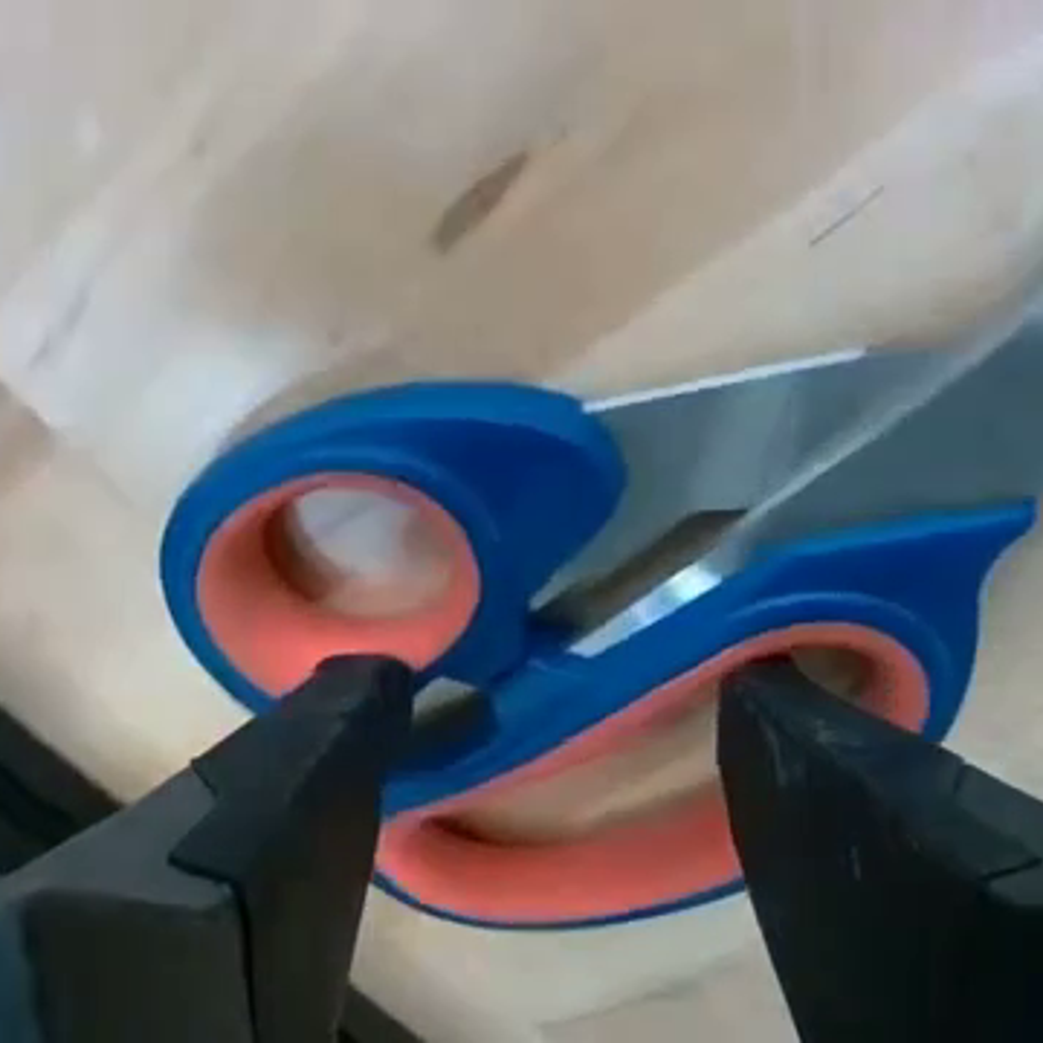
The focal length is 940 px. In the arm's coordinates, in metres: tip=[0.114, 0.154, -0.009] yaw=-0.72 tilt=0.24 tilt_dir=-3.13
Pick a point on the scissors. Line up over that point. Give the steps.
Scissors: at (586, 627)
Spot straight below the gripper: (559, 693)
Gap right in the image ≈ 0.003 m
Gap up in the image ≈ 0.012 m
Image right, in the arm's axes = (cos(yaw), sin(yaw)) = (cos(-0.72), sin(-0.72)) = (0.752, -0.659)
Image up, in the arm's axes = (-sin(yaw), cos(yaw)) = (0.659, 0.752)
Move = gap right · image right + gap up · image up = 0.003 · (0.752, -0.659) + 0.012 · (0.659, 0.752) = (0.010, 0.007) m
Target = tip + move = (0.114, 0.154) + (0.010, 0.007) = (0.124, 0.161) m
Length of the move = √(0.010² + 0.007²) = 0.012 m
Lined up before moving (within 0.02 m)? 0.012 < 0.02, so yes
